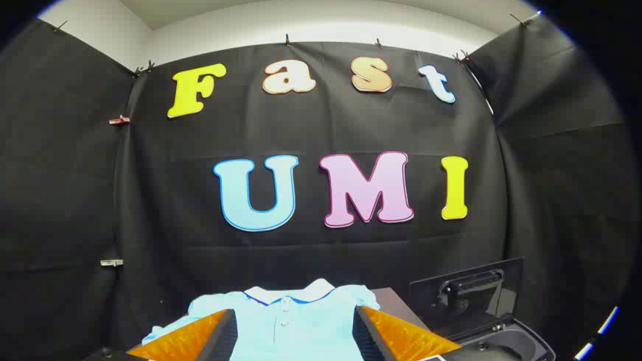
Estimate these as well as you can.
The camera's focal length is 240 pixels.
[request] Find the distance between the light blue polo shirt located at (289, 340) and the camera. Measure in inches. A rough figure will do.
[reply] I'd say 9 inches.
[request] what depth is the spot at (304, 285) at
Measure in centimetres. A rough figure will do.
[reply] The depth is 85 centimetres.
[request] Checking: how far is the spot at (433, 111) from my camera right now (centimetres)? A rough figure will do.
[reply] The spot at (433, 111) sits about 103 centimetres away.
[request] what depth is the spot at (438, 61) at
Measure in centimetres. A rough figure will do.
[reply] 111 centimetres.
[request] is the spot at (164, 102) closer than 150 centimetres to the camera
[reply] yes
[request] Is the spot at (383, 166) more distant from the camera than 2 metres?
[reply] no
